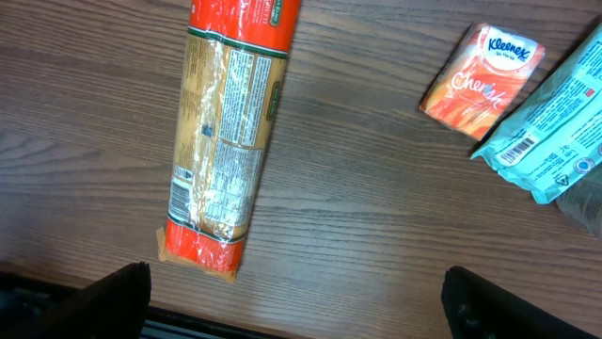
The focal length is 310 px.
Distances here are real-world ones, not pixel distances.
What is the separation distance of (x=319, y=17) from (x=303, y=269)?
0.251 metres

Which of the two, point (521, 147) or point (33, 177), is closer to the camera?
point (521, 147)

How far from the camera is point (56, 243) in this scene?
0.376m

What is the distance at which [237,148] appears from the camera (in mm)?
261

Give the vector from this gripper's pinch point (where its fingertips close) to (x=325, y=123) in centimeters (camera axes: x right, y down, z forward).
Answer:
(2.5, -7.5, 18.2)

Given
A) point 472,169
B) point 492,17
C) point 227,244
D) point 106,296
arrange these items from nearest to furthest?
point 106,296 < point 492,17 < point 472,169 < point 227,244

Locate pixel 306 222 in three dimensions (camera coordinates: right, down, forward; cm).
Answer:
(0.8, 5.6, 31.5)

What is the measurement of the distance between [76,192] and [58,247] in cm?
9.2

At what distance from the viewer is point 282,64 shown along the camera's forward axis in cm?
24.6

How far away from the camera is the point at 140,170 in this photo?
32.2 cm

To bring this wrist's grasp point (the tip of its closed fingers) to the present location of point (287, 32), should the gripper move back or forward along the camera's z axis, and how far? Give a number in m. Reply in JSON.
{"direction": "forward", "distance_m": 0.139}

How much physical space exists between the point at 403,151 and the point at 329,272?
0.507 ft

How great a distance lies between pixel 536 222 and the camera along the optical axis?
0.282 m

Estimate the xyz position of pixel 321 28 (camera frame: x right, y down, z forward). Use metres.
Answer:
(0.019, -0.114, 0.249)

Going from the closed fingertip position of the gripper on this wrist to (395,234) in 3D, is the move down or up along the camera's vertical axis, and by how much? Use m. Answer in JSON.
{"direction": "down", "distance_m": 0.031}

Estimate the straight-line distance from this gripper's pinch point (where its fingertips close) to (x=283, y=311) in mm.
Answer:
300

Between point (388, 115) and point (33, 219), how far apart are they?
42.7cm

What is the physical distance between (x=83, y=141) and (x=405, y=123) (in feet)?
1.066

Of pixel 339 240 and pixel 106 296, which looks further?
pixel 339 240

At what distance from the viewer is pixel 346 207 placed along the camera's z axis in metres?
0.303

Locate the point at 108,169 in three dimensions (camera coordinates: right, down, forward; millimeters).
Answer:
(-204, 1, 326)

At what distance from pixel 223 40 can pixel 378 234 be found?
0.748ft

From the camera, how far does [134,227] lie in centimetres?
35.0

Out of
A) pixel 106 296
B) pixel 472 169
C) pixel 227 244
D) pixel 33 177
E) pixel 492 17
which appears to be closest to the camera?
pixel 106 296

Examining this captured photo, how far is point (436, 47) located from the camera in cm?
24.3

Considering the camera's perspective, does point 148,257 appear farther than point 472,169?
Yes

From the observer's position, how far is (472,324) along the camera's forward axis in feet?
0.263
